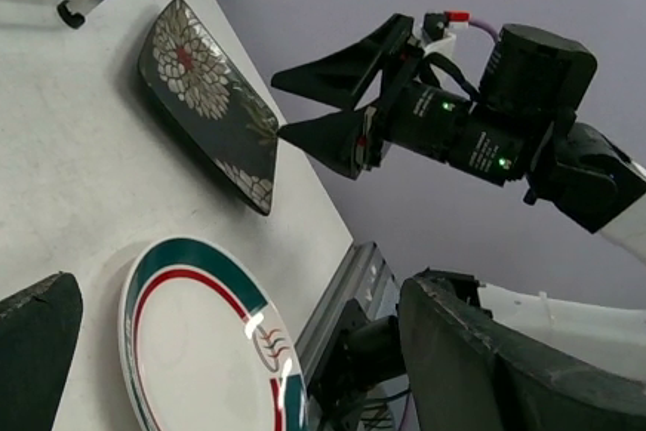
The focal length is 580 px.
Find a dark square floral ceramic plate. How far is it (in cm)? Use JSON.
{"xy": [203, 92], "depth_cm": 60.5}
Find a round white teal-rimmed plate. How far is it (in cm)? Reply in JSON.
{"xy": [214, 379], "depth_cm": 41.5}
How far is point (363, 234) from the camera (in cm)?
88.8
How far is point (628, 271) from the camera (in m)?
0.79
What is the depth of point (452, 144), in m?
0.47
